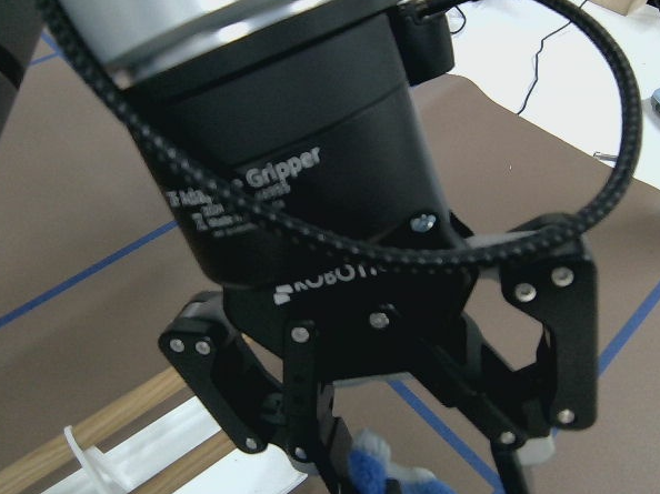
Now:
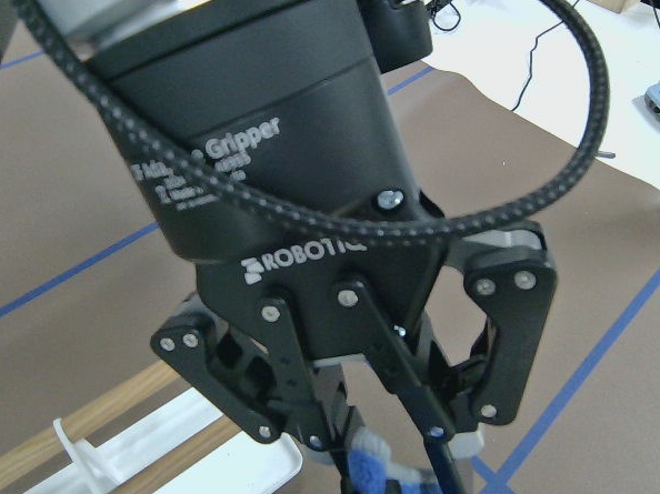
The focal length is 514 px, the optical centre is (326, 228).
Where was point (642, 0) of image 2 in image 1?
[648, 2]
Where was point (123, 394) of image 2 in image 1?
[133, 402]
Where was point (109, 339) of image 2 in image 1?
[117, 344]
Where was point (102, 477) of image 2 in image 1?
[111, 483]
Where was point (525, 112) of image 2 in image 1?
[530, 115]
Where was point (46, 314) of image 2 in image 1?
[54, 320]
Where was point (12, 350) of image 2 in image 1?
[21, 355]
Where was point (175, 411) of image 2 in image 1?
[182, 417]
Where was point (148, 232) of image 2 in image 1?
[155, 237]
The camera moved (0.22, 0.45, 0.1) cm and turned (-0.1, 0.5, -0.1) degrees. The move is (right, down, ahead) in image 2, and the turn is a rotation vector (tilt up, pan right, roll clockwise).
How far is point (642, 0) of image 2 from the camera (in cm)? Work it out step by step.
In image 1: (648, 2)
Lens distortion: small
With the camera's turn undone = (648, 2) rotated by (0.1, -0.5, 0.1) degrees = (642, 3)
Shift in y = 3 - 0 = 3 px, too small to triangulate
Depth by eye ≈ 110.4 cm
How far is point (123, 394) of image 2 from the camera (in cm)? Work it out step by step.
In image 1: (133, 402)
Lens distortion: small
With the camera's turn undone = (133, 402) rotated by (0.1, -0.5, 0.1) degrees = (128, 401)
Shift in y = 401 - 394 = 7 px, too small to triangulate
Depth by eye ≈ 30.4 cm
